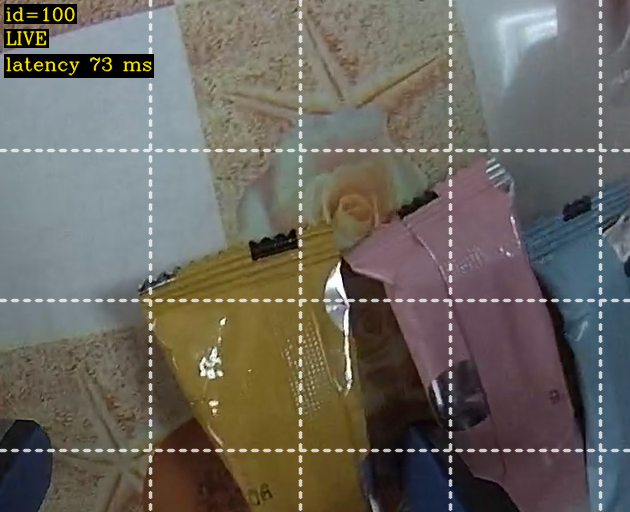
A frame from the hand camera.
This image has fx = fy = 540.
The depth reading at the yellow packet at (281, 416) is 9.9cm.
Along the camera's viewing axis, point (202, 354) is 9.6cm out.
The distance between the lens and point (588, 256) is 11.2cm.
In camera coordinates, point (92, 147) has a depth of 10.1cm.
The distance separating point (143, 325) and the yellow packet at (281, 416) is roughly 3.4cm.
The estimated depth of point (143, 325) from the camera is 10.5cm.
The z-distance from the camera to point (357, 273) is 11.1cm.
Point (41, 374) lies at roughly 10.2cm from the camera.
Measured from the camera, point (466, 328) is 10.6cm away.
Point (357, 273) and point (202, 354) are 3.6cm apart.
